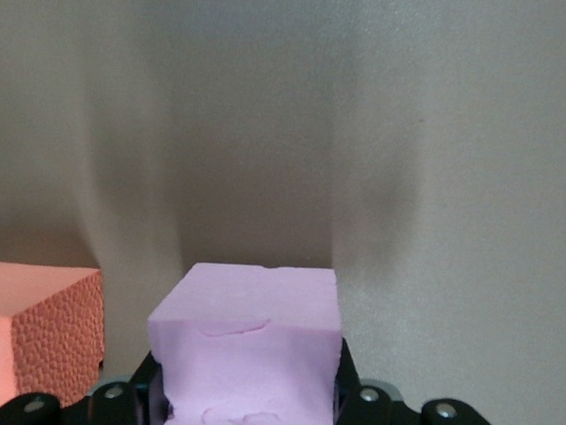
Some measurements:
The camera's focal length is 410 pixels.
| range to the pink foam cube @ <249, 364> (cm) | 12.7 |
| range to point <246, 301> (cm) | 14.1 |
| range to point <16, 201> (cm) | 19.9 |
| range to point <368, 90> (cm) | 17.2 |
